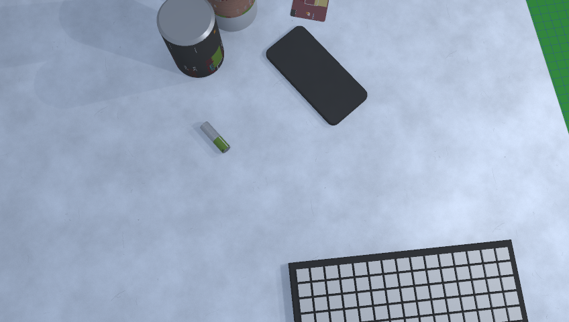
Taking depth into account, the spot at pixel (x=204, y=196) and the phone at (x=317, y=75) are 24 cm apart.
The estimated depth of the keyboard at (x=412, y=286) from the camera is 61 cm.
The actual distance between the keyboard at (x=412, y=286) and the can at (x=191, y=36) is close to 43 cm.
Checking the phone at (x=317, y=75) against the can at (x=191, y=36), the one with less depth is the can.
Between the spot at pixel (x=516, y=9) and the spot at pixel (x=29, y=306), the more distant from the lens is the spot at pixel (x=516, y=9).
Measured from the camera, the battery at (x=215, y=137) is 66 cm away.
The spot at pixel (x=204, y=196) lies at roughly 65 cm from the camera.
